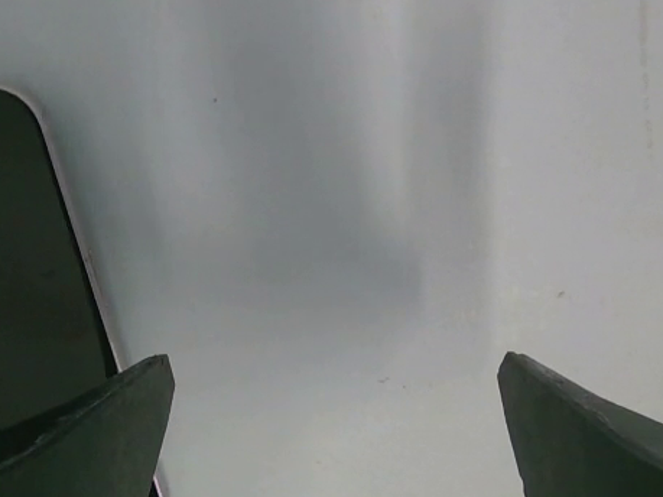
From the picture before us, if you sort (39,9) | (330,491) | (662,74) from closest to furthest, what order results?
(39,9) < (662,74) < (330,491)

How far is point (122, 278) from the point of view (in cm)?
16.9

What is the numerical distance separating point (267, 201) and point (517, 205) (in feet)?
0.256

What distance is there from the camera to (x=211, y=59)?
158mm

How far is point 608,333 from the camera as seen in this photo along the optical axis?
19.4cm

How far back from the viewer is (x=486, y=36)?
6.49 inches

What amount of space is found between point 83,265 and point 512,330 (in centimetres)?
13.7

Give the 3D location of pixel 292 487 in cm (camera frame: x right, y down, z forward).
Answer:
(-1.4, 8.5, 19.4)

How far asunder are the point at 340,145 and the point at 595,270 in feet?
0.315

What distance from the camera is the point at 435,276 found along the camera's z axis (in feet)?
0.593

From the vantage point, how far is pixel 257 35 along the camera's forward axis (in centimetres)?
15.8

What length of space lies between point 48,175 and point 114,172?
0.056ft

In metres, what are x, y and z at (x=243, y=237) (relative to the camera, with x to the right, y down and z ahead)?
(-0.026, -0.003, 0.171)

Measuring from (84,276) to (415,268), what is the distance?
0.100 metres

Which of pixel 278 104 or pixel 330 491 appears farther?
pixel 330 491

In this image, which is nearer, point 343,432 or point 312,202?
point 312,202

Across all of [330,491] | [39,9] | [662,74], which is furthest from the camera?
[330,491]

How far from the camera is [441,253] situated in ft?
0.588

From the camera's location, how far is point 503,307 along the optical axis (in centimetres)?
18.6

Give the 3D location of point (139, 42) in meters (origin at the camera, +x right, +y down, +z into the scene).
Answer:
(-0.051, -0.055, 0.155)

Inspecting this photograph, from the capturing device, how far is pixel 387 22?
0.527 feet

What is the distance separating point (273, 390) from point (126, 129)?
0.092 m
